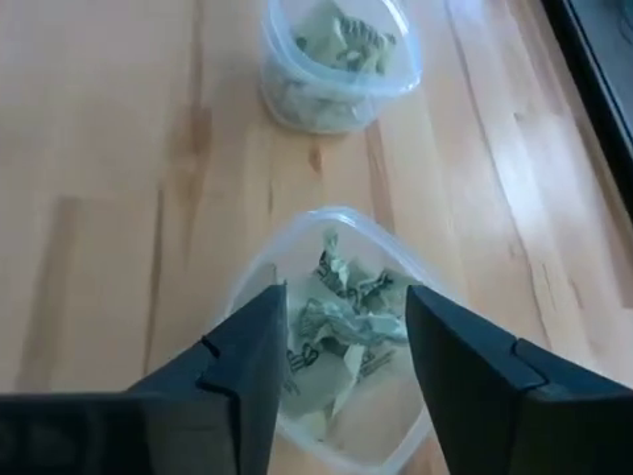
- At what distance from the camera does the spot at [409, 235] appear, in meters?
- Depth: 0.254 meters.
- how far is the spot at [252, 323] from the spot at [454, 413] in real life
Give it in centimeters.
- I'd say 4.3 centimeters.
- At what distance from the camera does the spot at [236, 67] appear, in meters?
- It's 0.257 meters away.
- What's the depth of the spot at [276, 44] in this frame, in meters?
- Looks like 0.206 meters.
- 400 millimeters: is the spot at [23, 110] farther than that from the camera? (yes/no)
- No.
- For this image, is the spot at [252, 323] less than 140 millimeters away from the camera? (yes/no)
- Yes.
